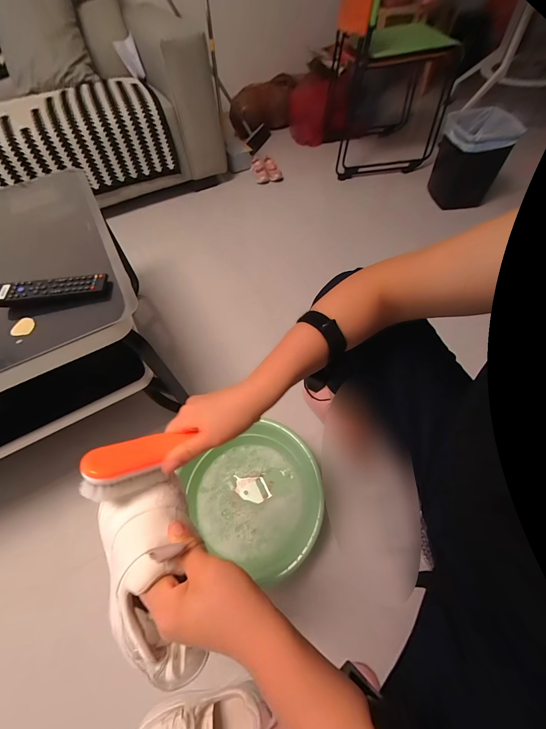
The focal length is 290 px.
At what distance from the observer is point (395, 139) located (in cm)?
208.0

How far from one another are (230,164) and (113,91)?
0.67 m

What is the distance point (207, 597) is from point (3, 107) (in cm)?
175.6

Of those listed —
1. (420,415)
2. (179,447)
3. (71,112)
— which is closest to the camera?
(179,447)

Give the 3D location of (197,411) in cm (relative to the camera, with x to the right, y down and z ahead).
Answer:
(-8.1, 5.0, 30.5)

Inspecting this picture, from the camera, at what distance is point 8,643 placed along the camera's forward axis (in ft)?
4.03

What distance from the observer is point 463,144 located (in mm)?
1241

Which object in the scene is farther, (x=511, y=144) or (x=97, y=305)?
(x=511, y=144)

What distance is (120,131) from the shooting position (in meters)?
1.23

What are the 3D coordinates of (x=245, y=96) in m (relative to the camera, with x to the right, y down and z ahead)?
(-0.198, -1.920, 2.051)

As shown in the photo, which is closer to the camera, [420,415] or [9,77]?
[420,415]

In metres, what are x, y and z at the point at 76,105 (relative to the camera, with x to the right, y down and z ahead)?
(-0.801, -1.054, 1.163)

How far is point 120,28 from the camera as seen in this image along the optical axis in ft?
4.30

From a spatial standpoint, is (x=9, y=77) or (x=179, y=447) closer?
(x=179, y=447)

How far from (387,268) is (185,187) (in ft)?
5.63

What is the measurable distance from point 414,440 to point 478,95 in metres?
2.42

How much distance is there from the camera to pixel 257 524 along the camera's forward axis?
2.255 ft

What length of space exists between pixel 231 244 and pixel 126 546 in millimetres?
2341

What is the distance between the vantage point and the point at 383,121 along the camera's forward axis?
2.12 metres

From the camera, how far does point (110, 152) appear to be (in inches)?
49.91

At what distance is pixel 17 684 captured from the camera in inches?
46.84

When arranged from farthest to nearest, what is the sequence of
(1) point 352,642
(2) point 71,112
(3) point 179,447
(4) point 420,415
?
(2) point 71,112
(1) point 352,642
(4) point 420,415
(3) point 179,447

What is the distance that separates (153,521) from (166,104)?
1.76 m
